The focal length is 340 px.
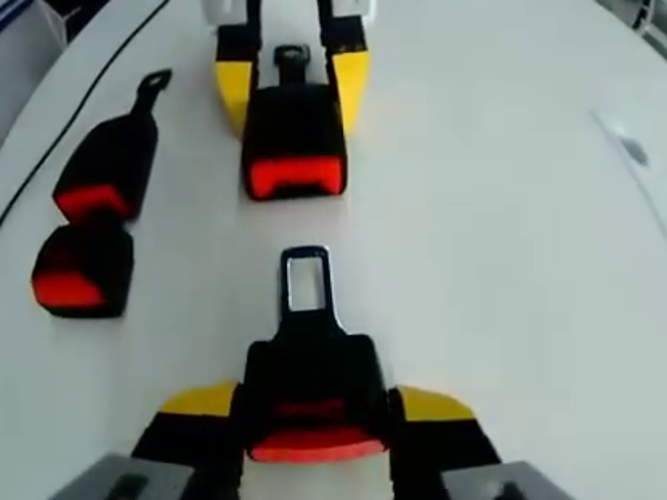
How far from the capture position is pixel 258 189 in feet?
0.527

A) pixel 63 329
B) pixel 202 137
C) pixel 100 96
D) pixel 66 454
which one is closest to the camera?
pixel 66 454

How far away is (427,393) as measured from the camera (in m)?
0.098

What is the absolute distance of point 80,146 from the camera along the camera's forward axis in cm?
15.4

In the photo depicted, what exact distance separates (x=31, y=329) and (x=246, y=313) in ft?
0.442

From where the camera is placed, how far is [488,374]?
0.134m

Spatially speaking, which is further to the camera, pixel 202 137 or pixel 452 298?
pixel 202 137

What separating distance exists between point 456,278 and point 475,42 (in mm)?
265

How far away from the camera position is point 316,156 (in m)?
0.153

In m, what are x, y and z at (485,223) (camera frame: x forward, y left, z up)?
(0.171, -0.083, 0.014)

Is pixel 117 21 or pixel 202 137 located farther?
pixel 117 21

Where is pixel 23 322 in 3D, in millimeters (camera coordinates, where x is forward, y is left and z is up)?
(133, 181, -46)

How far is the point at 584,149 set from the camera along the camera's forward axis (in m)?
0.208

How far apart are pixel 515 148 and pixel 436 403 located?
18.3 cm

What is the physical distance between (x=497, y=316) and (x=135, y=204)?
0.190m

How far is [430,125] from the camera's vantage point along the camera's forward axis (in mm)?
206

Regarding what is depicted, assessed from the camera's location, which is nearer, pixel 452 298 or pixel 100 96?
pixel 452 298

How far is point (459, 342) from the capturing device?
142mm

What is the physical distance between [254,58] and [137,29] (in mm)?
292

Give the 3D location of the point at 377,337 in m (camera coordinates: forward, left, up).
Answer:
(0.142, -0.019, -0.038)

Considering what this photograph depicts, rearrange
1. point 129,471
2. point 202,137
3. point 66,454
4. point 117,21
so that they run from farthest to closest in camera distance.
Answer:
1. point 117,21
2. point 202,137
3. point 66,454
4. point 129,471

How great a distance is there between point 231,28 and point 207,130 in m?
0.073

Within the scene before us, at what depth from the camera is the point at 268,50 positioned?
0.818ft
